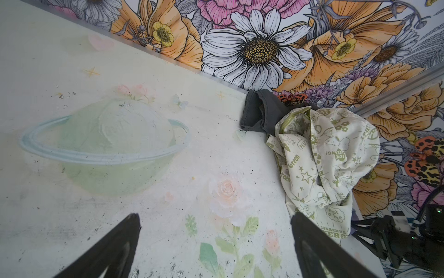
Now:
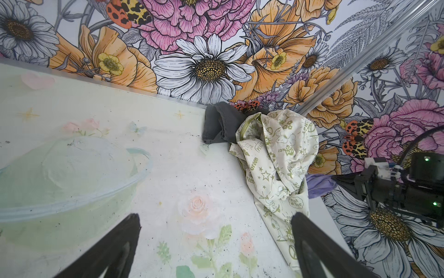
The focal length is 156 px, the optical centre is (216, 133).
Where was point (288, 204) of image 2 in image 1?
[324, 214]
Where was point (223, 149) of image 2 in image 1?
[260, 139]
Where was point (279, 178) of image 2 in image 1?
[320, 184]
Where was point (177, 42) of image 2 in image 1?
[232, 15]
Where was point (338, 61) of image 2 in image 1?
[426, 58]
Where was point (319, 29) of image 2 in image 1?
[412, 12]
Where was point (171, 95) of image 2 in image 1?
[213, 74]
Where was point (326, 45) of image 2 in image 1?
[415, 35]
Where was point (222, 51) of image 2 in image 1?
[279, 30]
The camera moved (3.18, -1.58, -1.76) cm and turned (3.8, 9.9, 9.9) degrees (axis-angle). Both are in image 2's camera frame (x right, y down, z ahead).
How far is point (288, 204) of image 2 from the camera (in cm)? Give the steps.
Match in image 1: (324, 214)
Lens distortion: small, but non-square pixels can throw off triangulation
Depth ≈ 46.6 cm
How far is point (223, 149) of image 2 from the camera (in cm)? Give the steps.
Match in image 1: (260, 139)
Lens distortion: small
Without the rotation = (260, 139) rotated by (-3.8, -9.9, -9.9) degrees = (233, 144)
Shift in x = 233 - 223 = 10 px
Pixels from centre = 233 - 216 = 17 px
Depth = (focal length * move right - pixels from centre * move ahead) / shift = (156 * 3.18 - 17 * (-1.76)) / 10 = (496.08 - (-29.92)) / 10 = 526 / 10 = 52.6 cm
